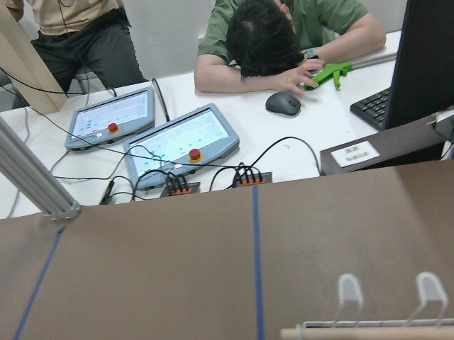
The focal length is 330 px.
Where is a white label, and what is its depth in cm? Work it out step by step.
Position in the image: (355, 154)
Endpoints: (335, 160), (373, 148)
Apparent size = √((373 - 335)² + (160 - 148)²) = 40 px
True size ≈ 8.0 cm
Depth = focal length × true size / apparent size = 330 × 8.0 / 40 = 66.0 cm
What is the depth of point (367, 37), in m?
0.98
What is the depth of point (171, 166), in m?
0.82
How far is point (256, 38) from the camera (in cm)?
93.6
